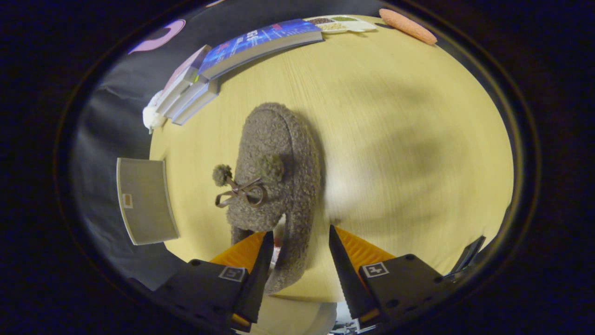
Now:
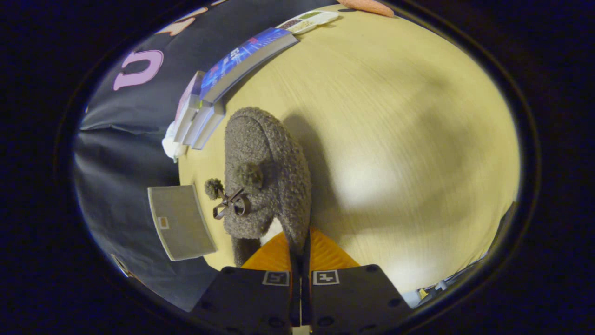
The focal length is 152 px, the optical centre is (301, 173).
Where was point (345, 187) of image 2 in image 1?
[335, 194]
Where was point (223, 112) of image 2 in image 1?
[216, 91]
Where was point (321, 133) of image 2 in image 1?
[321, 138]
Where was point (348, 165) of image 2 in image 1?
[341, 175]
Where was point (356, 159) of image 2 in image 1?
[350, 171]
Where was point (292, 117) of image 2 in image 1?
[294, 114]
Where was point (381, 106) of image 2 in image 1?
[387, 127]
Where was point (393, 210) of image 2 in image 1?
[373, 223]
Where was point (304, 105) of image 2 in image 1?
[310, 105]
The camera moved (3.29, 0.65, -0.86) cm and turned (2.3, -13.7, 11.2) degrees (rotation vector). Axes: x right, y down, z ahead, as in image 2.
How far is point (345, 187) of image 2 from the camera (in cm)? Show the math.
Same point in image 1: (335, 194)
Lens distortion: small
Corrected for the turn = (335, 194) rotated by (-2.3, 13.7, -11.2) degrees = (381, 191)
Disparity in x = 381 − 345 = 36 px
Pixels from centre = 381 − 301 = 80 px
Depth = (focal length × move right − pixels from centre × move ahead) ÷ disparity = (152 × 3.29 − 80 × (-0.86)) ÷ 36 = (500.08 − (-68.8)) ÷ 36 = 568.88 ÷ 36 = 15.8 cm
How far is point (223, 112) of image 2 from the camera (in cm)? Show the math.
Same point in image 1: (216, 91)
Lens distortion: too large to triangulate
Estimated depth ≈ 30.5 cm
